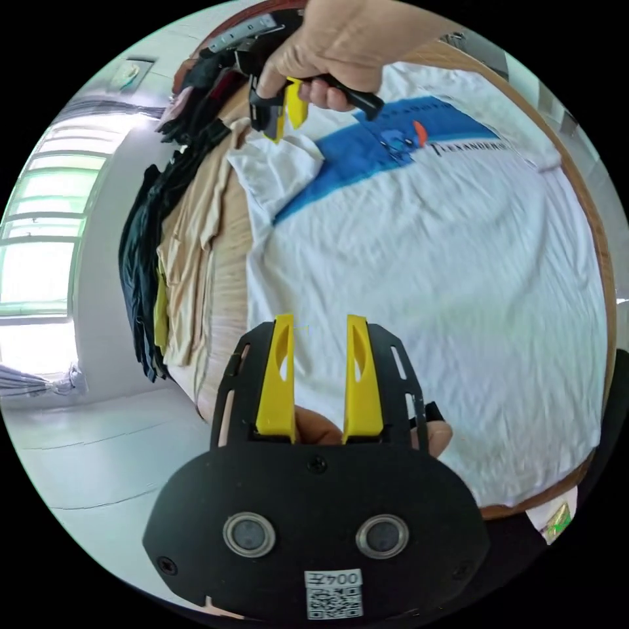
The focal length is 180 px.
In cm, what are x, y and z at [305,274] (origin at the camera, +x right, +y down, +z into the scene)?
(-2.0, -7.3, 28.9)

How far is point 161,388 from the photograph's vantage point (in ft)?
4.827

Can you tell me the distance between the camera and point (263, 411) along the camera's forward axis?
2.58 inches

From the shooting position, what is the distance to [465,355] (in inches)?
7.04

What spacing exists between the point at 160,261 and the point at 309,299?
0.611 metres

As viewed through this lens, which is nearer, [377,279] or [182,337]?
[377,279]

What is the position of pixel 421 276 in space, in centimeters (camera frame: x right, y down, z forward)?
(12.9, -5.5, 20.6)

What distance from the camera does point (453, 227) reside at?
17.9 centimetres

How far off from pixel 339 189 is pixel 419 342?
25.9 centimetres

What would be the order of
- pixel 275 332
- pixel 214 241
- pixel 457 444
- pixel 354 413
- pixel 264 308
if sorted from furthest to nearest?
1. pixel 214 241
2. pixel 264 308
3. pixel 457 444
4. pixel 275 332
5. pixel 354 413

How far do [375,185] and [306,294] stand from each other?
0.661 feet

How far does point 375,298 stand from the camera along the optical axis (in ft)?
0.775

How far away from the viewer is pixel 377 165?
220 mm

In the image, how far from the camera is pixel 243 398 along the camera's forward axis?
7.0cm

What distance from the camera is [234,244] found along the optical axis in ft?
1.267

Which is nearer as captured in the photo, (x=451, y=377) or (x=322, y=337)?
(x=451, y=377)

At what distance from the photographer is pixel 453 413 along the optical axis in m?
0.180

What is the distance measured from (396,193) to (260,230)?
256mm

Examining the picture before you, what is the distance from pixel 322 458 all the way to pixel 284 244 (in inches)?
12.65

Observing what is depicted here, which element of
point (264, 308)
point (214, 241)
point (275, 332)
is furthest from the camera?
point (214, 241)

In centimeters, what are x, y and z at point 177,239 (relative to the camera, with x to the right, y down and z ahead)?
(-45.4, -26.0, 45.8)

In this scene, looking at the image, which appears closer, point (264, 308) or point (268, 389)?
point (268, 389)

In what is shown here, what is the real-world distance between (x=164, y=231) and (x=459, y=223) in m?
0.805
